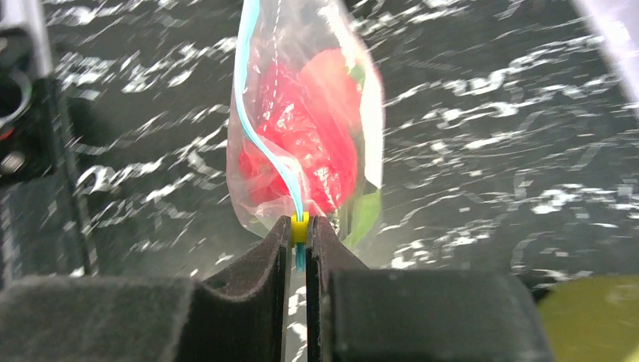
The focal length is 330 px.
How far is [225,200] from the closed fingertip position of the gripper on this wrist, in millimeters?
241

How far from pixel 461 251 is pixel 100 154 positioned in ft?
1.410

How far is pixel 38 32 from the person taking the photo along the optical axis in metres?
0.401

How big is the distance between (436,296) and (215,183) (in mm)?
365

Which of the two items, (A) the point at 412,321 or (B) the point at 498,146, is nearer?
(A) the point at 412,321

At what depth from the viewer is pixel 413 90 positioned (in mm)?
418

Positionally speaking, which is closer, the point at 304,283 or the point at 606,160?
the point at 304,283

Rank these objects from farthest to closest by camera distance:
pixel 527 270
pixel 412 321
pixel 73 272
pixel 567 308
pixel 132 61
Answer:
pixel 132 61
pixel 527 270
pixel 73 272
pixel 567 308
pixel 412 321

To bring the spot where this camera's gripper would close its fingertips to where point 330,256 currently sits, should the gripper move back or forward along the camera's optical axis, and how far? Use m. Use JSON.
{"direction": "back", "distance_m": 0.056}

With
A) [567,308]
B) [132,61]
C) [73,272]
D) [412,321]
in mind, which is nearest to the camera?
[412,321]

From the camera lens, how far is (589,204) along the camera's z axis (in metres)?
0.400

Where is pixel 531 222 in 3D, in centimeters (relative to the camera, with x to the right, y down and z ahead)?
(25.4, 4.6, 38.9)

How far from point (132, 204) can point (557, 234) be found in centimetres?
49.6

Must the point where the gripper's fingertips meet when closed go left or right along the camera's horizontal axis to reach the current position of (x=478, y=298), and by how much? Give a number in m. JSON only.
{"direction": "right", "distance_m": 0.024}

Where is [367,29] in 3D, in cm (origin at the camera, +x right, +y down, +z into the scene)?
(6.3, -20.6, 43.3)

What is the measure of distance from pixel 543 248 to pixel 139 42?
55.3cm

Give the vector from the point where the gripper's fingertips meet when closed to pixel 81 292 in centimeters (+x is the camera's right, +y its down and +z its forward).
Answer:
(-1.5, -0.6, -11.7)

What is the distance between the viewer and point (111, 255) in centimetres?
34.8

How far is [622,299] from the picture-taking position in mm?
261

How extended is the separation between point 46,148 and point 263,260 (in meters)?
0.410

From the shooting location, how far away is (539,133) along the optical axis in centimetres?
41.7

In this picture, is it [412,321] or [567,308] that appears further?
[567,308]

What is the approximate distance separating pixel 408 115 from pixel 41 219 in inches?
17.18

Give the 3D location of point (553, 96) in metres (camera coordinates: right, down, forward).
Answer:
(0.311, -0.117, 0.431)

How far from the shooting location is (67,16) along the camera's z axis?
408 mm

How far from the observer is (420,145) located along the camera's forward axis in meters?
0.401

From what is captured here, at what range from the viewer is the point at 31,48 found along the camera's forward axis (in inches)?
15.54
